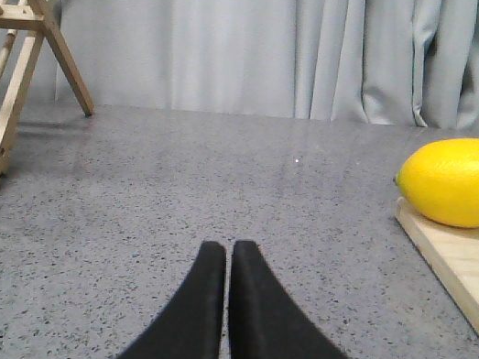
How far to go forward till I'm level with the wooden dish rack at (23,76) (inches)? Roughly is fine. Return JSON.
Answer: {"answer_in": 13}
Which way is the wooden dish rack from the gripper, left or right? Return JSON.
Answer: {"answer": "left"}
Measured only along the gripper's pointing direction, how far away from the fingertips is the lemon (inches)? Roughly is fine. Return JSON.
Answer: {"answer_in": 8}
